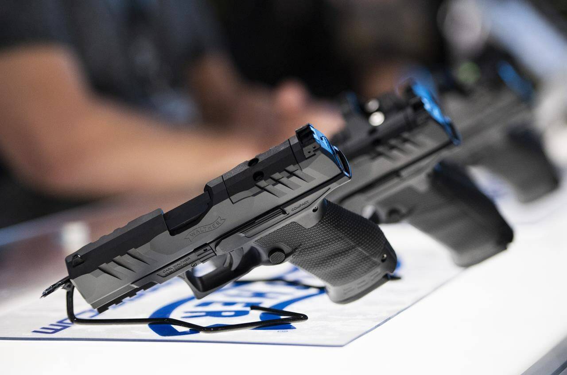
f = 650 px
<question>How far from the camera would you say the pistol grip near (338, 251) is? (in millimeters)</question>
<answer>363 millimeters, roughly.</answer>
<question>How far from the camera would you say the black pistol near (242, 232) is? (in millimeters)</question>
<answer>349 millimeters, roughly.</answer>
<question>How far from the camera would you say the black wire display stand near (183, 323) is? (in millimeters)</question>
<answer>362 millimeters, roughly.</answer>
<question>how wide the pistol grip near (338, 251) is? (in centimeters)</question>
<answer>Somewhere near 4.7 centimeters.</answer>
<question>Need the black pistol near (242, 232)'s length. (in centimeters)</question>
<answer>Probably 18.0 centimeters.</answer>
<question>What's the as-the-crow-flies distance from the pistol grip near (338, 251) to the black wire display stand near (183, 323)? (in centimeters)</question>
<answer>Approximately 9.5 centimeters.</answer>
